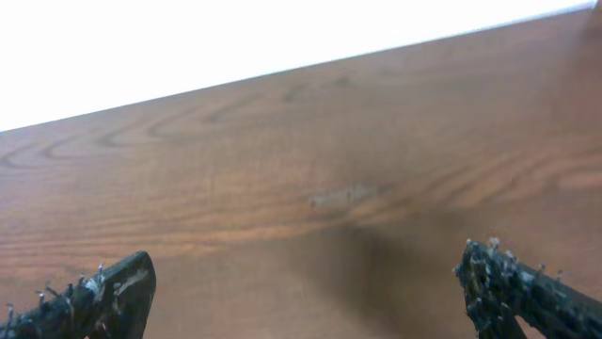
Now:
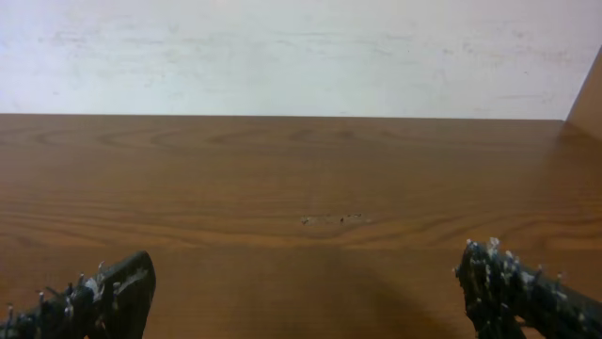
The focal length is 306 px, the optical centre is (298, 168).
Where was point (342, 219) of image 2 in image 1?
[349, 194]
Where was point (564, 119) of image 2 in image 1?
[593, 6]
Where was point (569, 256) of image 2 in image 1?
[581, 195]
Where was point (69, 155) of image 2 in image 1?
[78, 168]
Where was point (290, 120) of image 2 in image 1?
[281, 75]
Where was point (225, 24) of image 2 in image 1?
out of view
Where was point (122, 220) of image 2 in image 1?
[146, 233]
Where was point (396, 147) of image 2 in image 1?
[397, 89]
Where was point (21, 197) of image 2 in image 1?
[51, 224]
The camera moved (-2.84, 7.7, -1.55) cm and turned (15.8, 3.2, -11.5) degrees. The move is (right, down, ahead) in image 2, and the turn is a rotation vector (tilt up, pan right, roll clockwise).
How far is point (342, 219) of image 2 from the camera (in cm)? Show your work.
Match in image 1: (349, 194)
Lens distortion: small
Corrected for the turn = (349, 194) rotated by (-15.8, -3.2, 11.5) degrees = (319, 291)
Disparity in y = 291 − 219 = 72 px
Pixels from centre = 291 − 168 = 123 px
Depth = (focal length × move down − pixels from centre × move ahead) ÷ disparity = (306 × 7.7 − 123 × (-1.55)) ÷ 72 = (2356.2 − (-190.65)) ÷ 72 = 2546.85 ÷ 72 = 35.4 cm
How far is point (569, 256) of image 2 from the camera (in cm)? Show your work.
Match in image 1: (581, 195)
Lens distortion: small
Corrected for the turn = (581, 195) rotated by (-15.8, -3.2, 11.5) degrees = (554, 339)
Disparity in y = 339 − 256 = 83 px
Pixels from centre = 339 − 168 = 171 px
Depth = (focal length × move down − pixels from centre × move ahead) ÷ disparity = (306 × 7.7 − 171 × (-1.55)) ÷ 83 = (2356.2 − (-265.05)) ÷ 83 = 2621.25 ÷ 83 = 31.6 cm
